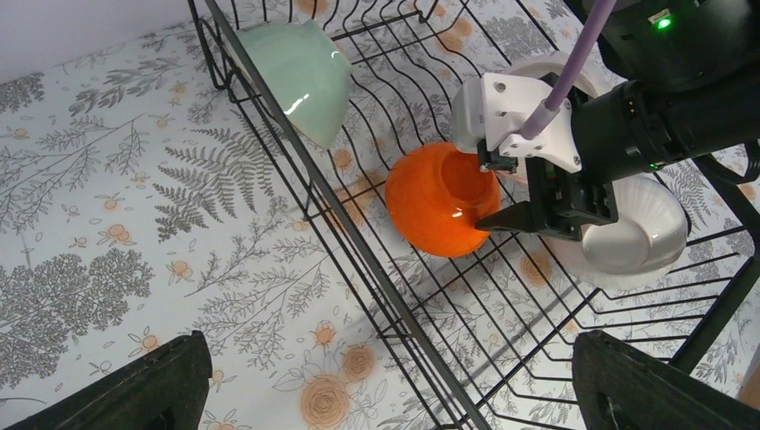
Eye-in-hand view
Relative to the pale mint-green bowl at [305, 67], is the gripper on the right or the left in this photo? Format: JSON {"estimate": "right"}
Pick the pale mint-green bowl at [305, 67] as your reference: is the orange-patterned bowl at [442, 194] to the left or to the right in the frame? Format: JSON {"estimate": "right"}
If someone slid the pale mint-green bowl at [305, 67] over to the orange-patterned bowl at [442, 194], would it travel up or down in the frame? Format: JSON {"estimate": "down"}
